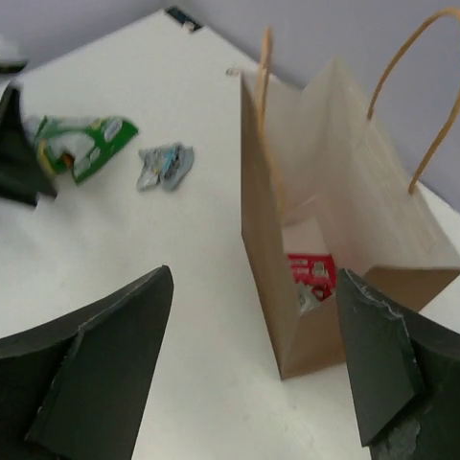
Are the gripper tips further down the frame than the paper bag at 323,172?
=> yes
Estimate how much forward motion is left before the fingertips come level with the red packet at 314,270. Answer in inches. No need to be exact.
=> about 7 inches
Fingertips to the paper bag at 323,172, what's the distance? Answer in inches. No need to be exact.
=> about 12 inches
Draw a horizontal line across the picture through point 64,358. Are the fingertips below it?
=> no
